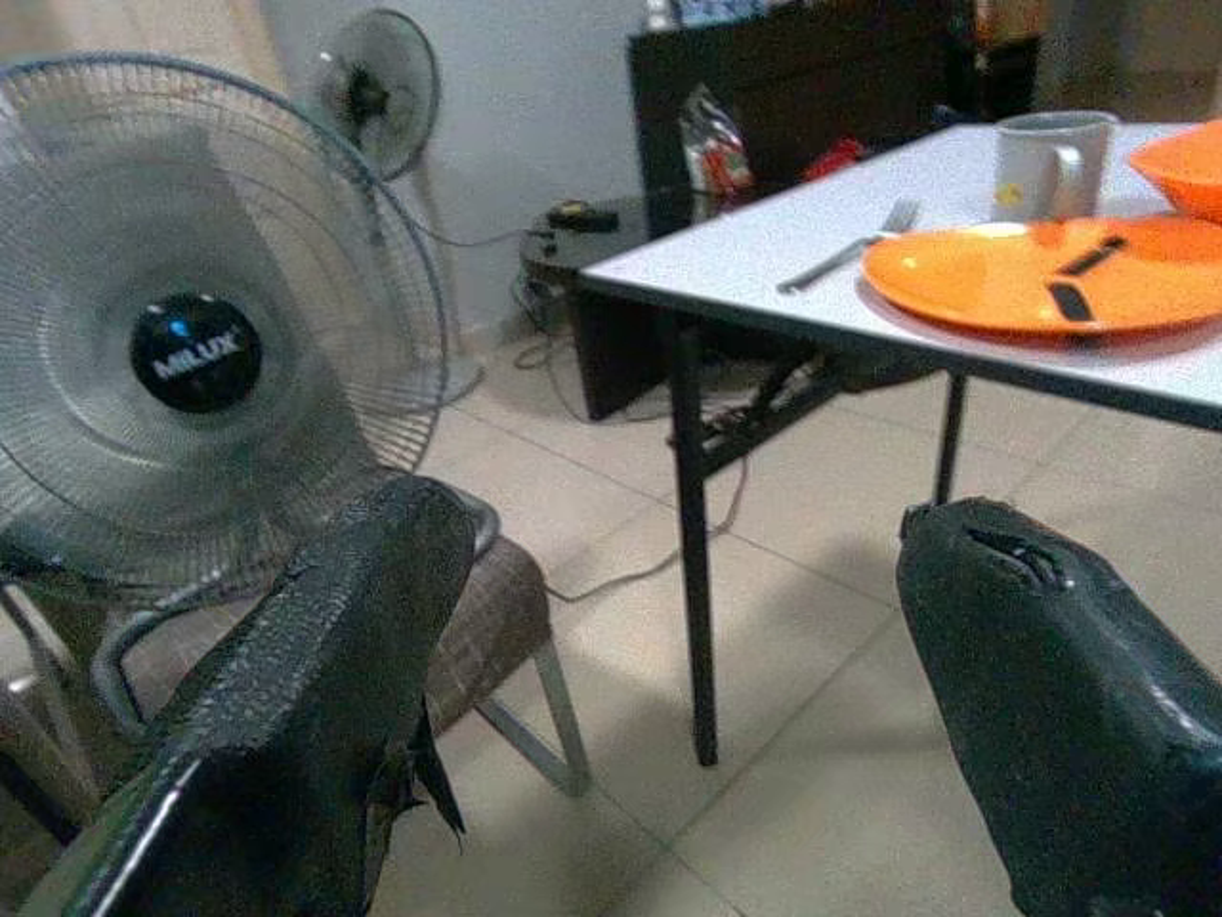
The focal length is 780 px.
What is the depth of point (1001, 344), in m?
0.47
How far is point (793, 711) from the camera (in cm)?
108.8
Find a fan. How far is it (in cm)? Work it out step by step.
Location: (191, 344)
Endpoints: (222, 73), (222, 597)
Size in pixels = 597 - 73 = 524 px
True size: about 45.4 cm
Distance from the camera = focal length * true size / size in pixels = 780 * 45.4 / 524 = 67.6 cm
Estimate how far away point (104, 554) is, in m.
0.64
